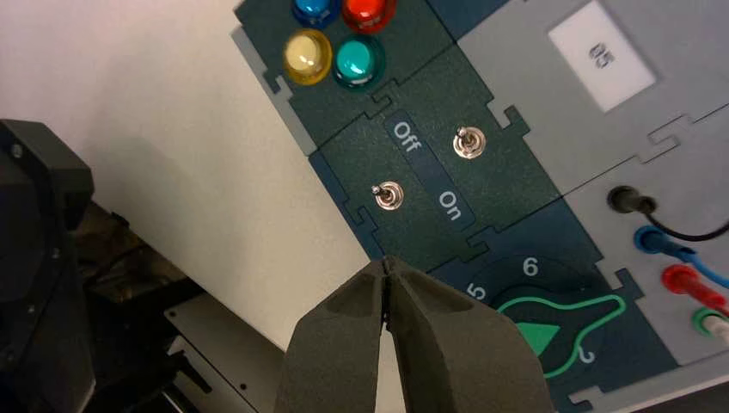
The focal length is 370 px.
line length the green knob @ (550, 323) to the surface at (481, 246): 0.050 m
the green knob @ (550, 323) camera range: 0.179 m
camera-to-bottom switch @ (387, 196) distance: 0.221 m
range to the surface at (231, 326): 0.536 m
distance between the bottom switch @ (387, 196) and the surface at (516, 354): 0.154 m
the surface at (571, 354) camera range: 0.177 m
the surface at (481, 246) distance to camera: 0.205 m
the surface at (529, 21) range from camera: 0.187 m
